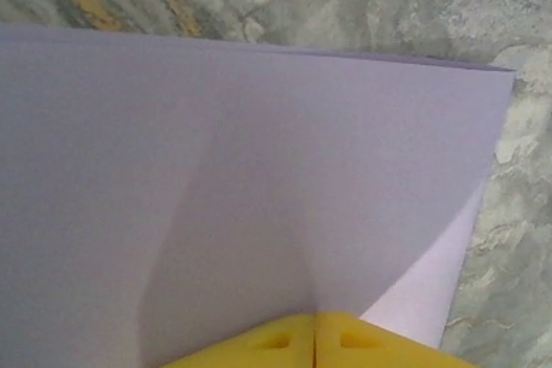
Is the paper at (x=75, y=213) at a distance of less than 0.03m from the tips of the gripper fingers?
no
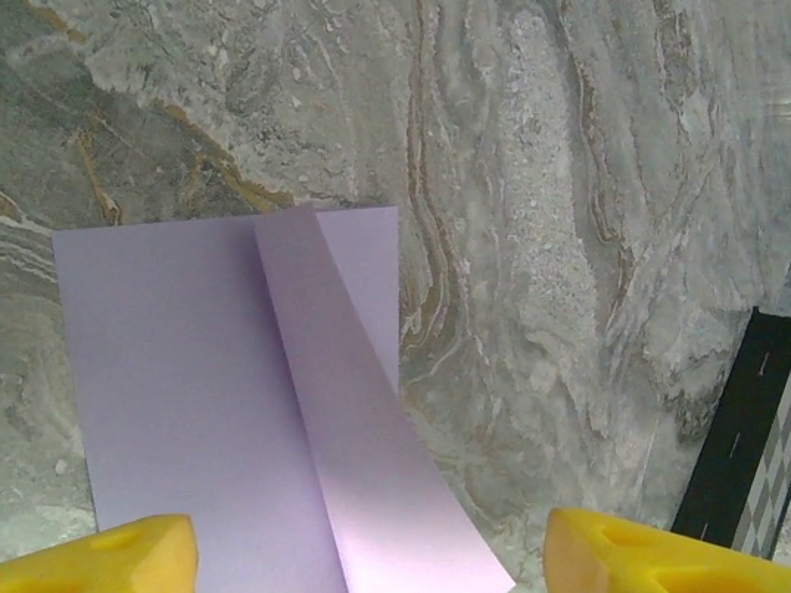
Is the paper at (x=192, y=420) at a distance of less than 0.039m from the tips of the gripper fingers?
no
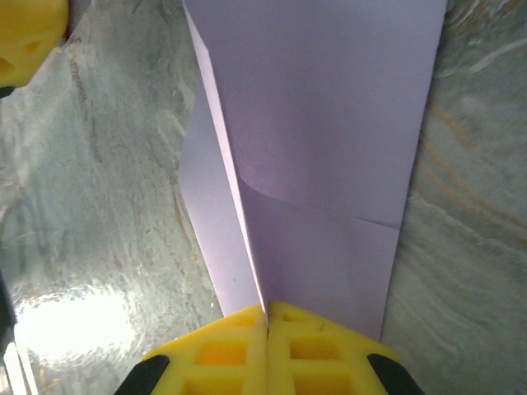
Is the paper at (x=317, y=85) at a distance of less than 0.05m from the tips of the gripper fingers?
no
